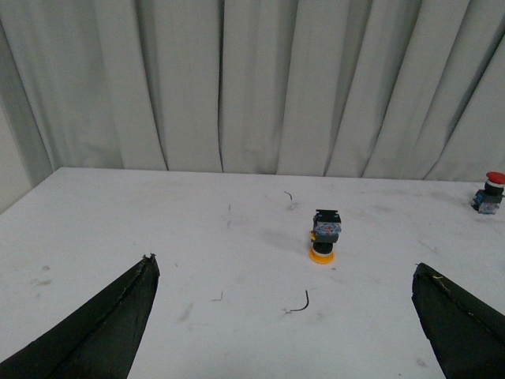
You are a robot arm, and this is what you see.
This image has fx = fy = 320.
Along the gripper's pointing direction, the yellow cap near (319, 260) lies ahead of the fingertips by 28.1 centimeters.
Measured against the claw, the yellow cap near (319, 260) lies right.
